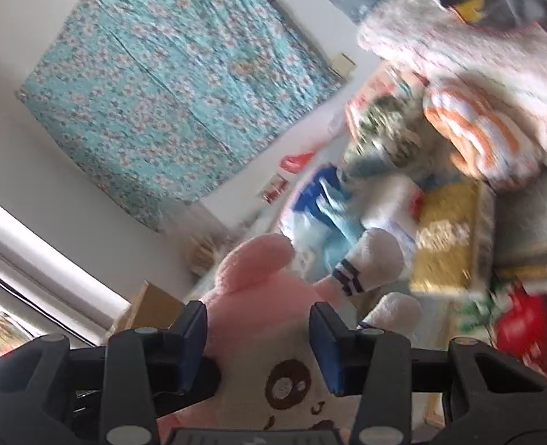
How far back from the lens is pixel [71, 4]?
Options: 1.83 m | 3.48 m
1.83 m
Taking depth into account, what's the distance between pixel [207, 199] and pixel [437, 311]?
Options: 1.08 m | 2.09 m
2.09 m
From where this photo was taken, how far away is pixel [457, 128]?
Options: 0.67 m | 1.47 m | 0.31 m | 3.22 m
0.31 m
